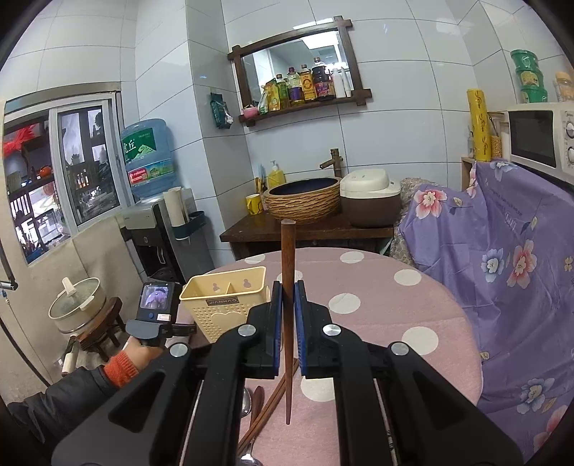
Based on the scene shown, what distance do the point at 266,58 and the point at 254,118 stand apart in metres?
0.427

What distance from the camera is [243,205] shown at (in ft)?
4.163

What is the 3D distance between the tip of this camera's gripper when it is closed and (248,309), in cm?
21.6

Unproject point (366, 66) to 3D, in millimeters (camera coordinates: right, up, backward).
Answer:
(427, 894, -891)

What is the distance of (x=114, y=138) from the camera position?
0.897m

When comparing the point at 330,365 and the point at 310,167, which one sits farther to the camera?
the point at 310,167

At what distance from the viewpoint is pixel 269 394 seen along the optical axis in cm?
28.0

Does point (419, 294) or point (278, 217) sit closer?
point (419, 294)

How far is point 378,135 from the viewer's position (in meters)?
1.041

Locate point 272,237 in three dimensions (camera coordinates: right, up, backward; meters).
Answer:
(-0.065, -0.026, -0.953)

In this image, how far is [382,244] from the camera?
82.3 centimetres

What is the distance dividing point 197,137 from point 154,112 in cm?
39.7

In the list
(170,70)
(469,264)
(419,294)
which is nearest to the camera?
(419,294)

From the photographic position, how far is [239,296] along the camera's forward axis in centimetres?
30.8

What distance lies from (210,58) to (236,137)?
21.29 inches

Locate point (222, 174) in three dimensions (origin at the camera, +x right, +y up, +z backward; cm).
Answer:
(-34.0, 30.0, -110.0)

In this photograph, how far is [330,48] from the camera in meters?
0.910

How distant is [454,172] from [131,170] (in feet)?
5.616

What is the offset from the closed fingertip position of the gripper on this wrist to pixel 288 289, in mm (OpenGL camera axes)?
(-1, 4, 10)

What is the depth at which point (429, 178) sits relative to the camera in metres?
1.028

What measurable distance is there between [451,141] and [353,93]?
1.981 ft

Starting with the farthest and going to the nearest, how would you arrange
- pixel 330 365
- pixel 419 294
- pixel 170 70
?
1. pixel 170 70
2. pixel 419 294
3. pixel 330 365

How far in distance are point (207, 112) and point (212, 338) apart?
41.17 inches

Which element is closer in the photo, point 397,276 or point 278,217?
point 397,276

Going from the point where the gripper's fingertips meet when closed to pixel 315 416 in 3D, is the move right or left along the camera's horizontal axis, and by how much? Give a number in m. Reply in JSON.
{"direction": "right", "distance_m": 0.039}

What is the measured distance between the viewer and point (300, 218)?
92.9 cm

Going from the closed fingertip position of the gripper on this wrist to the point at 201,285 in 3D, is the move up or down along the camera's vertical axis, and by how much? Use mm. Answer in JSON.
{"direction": "down", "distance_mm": 64}
